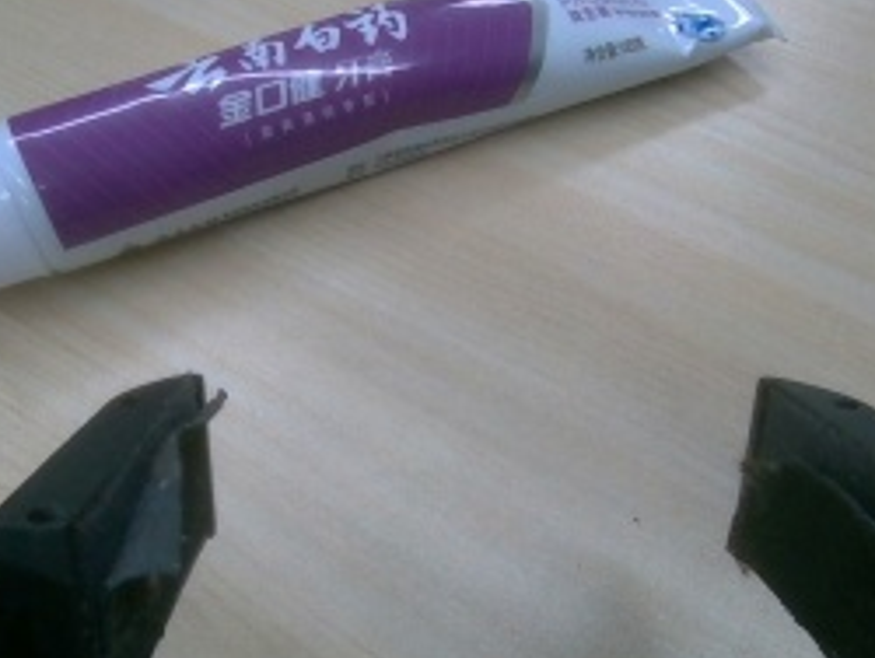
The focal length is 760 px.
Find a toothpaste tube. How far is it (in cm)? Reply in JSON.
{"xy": [306, 110], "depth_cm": 14.9}
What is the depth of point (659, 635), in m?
0.127
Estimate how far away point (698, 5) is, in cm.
17.9
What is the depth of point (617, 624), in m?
0.128
